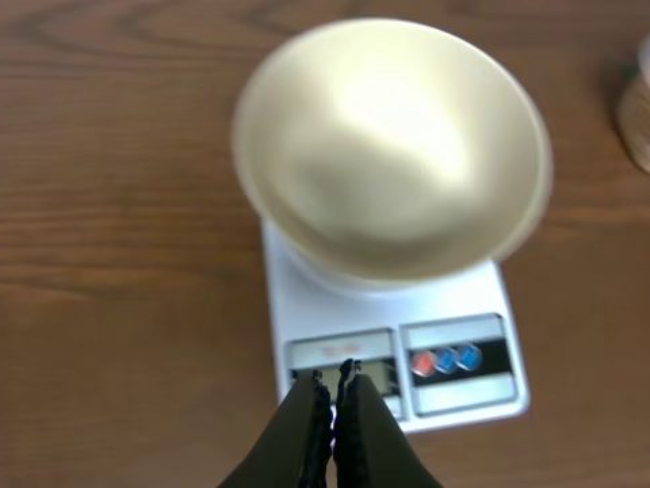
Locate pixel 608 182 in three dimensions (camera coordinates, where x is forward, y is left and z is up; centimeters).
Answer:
(34.7, -22.9, 5.0)

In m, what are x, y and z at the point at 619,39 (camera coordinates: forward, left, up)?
(0.409, -0.281, 0.195)

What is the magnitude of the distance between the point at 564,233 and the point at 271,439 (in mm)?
325

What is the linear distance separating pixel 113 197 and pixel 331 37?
0.193 m

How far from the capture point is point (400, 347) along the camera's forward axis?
27.1 centimetres

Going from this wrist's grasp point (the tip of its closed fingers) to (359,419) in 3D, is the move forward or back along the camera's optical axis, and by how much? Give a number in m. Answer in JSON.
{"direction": "back", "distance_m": 0.023}

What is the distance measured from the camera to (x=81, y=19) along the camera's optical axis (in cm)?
38.8

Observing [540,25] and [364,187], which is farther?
[540,25]

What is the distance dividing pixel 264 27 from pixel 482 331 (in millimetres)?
314

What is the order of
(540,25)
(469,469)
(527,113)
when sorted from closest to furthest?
1. (527,113)
2. (469,469)
3. (540,25)

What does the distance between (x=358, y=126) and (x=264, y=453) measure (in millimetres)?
264

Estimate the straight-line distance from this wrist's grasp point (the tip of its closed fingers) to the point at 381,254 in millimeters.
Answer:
184

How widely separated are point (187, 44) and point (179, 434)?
312 millimetres

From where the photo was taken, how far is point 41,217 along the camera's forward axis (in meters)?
0.316

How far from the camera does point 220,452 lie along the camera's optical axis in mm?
263

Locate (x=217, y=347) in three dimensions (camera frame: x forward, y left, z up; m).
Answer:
(0.286, 0.069, -0.067)

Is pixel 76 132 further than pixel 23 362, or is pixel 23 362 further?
pixel 76 132

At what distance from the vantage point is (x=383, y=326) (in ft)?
0.900

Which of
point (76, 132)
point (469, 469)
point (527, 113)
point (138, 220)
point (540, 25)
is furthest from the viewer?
point (540, 25)

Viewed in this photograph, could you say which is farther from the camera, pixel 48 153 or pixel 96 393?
pixel 48 153

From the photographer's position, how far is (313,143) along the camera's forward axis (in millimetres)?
287

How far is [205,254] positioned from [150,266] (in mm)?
37

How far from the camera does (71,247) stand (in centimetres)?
30.9

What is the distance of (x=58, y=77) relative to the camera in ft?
1.193

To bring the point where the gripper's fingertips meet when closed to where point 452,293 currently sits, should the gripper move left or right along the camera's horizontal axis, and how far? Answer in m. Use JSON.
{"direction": "right", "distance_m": 0.081}

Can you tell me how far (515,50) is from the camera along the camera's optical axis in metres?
0.397

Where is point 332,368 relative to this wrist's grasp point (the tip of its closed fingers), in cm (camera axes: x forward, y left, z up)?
(17.0, -0.3, -4.1)
